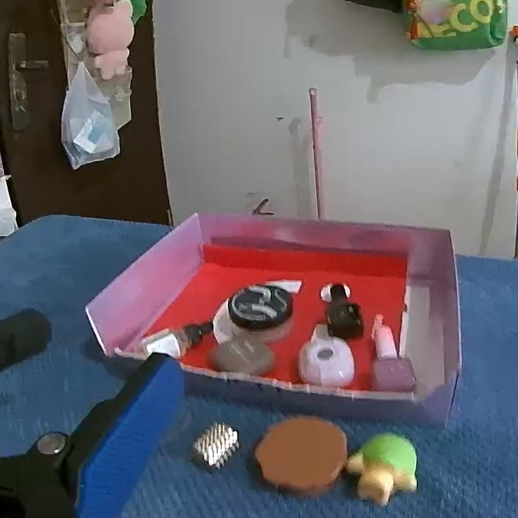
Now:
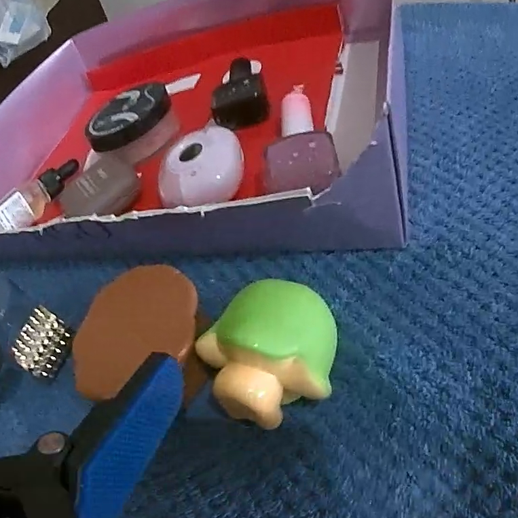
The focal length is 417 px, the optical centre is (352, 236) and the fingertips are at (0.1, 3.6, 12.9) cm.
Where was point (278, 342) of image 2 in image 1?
[398, 462]
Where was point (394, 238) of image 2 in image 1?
[441, 423]
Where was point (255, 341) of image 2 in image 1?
[388, 460]
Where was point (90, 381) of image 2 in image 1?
[275, 475]
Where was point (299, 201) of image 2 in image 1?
[404, 401]
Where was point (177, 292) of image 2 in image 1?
[334, 435]
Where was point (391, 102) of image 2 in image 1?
[460, 361]
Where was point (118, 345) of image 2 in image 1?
[295, 460]
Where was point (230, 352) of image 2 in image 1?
[369, 466]
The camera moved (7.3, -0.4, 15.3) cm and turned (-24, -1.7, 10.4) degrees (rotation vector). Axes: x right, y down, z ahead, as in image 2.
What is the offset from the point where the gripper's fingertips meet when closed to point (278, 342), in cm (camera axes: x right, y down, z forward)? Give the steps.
Match in image 1: (398, 462)
Lens distortion: too large to triangulate
Depth ≈ 11.7 cm
Right of the camera ≈ -2.2 cm
Down from the camera ≈ 3.1 cm
From the fingertips = (right, down, depth) - fingertips = (-2.2, 3.1, 11.7) - (0.1, 3.6, 12.9) = (-2.3, -0.5, -1.2) cm
Between the fingers? maybe
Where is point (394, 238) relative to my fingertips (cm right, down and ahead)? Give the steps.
Match in image 1: (441, 423)
Lens distortion: too large to triangulate
Depth ≈ 16.3 cm
Right of the camera = (x - centre x) * depth / focal length = (394 - 352) * 16.3 / 417 = 1.6 cm
Down from the camera = (y - centre y) * depth / focal length = (238 - 236) * 16.3 / 417 = 0.1 cm
From the fingertips = (right, down, depth) - fingertips = (1.6, 0.1, 16.3) - (0.1, 3.6, 12.9) = (1.5, -3.5, 3.4) cm
Between the fingers? no
